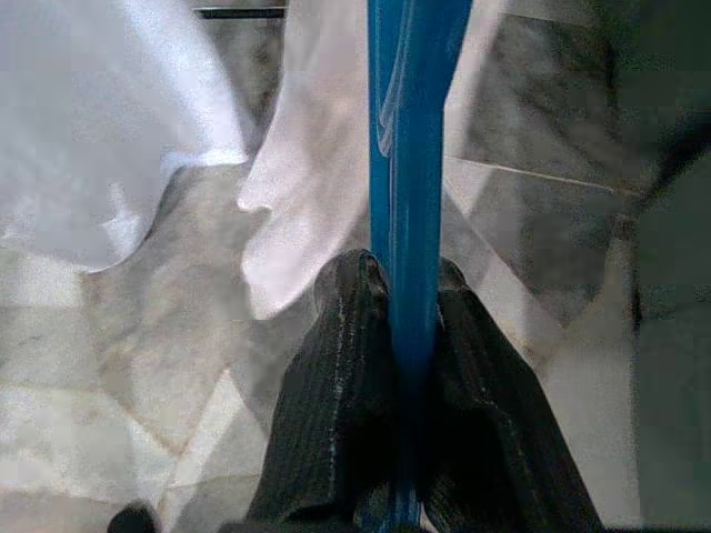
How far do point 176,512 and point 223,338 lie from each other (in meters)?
0.257

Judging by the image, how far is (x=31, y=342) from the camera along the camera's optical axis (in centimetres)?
71.6

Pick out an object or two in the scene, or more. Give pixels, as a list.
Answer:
- blue hanger (404,154)

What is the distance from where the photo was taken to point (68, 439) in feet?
2.245

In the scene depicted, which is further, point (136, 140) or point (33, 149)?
point (136, 140)

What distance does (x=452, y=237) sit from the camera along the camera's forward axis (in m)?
0.732

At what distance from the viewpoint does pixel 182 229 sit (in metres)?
0.745

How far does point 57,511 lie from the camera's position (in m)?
0.664

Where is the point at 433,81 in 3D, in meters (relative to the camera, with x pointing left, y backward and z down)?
(-0.010, -0.057, -0.023)

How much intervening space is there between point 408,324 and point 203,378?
69.6 centimetres

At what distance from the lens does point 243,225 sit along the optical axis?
74.3 centimetres

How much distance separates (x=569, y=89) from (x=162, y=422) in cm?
89.0

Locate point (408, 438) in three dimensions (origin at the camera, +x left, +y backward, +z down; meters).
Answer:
(-0.008, -0.066, 0.026)

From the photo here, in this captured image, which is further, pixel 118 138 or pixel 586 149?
pixel 586 149

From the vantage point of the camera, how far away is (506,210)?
0.747 metres

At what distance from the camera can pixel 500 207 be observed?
0.749m

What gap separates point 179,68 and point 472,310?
58.4cm
